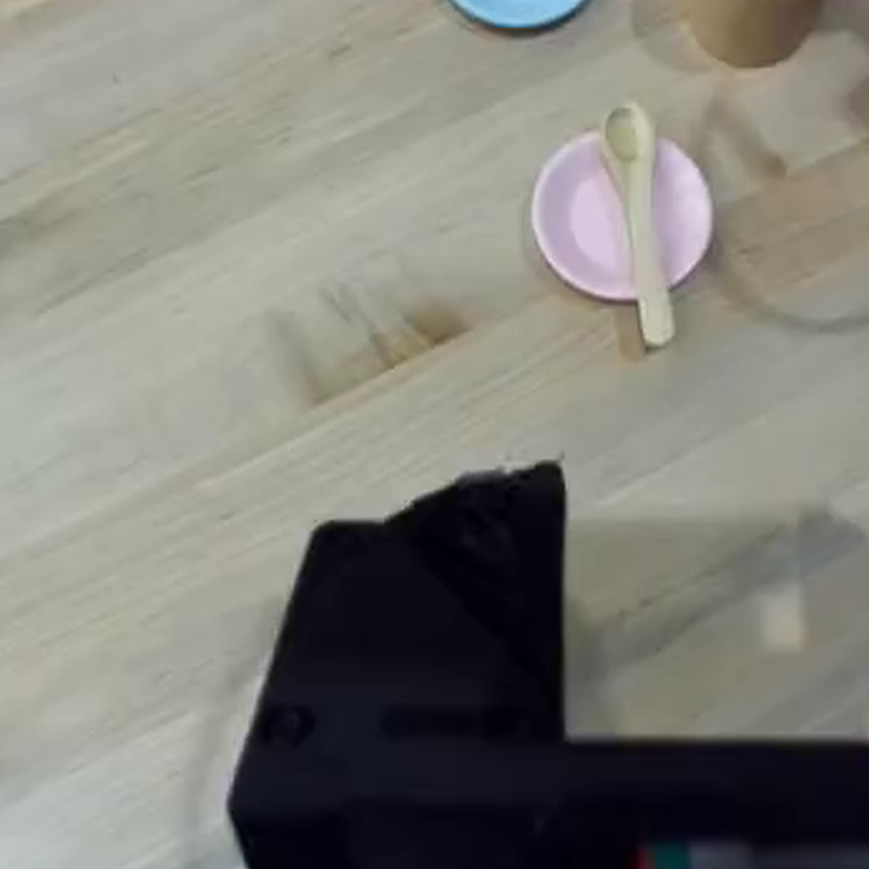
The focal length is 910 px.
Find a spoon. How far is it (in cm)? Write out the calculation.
Pixel: (636, 182)
Edge pixels: (622, 105), (669, 339)
Size in pixels = √((669 − 622)² + (339 − 105)²) = 239 px
True size ≈ 10.8 cm
Depth = focal length × true size / size in pixels = 910 × 10.8 / 239 = 41.1 cm
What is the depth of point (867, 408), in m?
0.40
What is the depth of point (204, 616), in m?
0.38
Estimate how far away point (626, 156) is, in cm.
40.2
